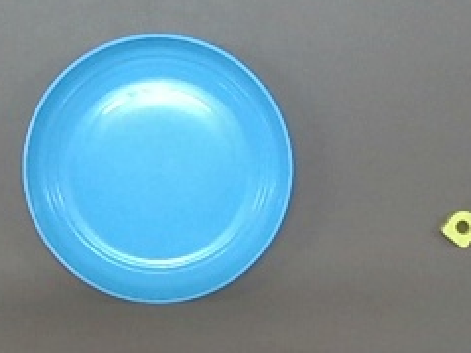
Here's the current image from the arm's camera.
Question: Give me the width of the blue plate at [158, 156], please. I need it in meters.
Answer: 0.19

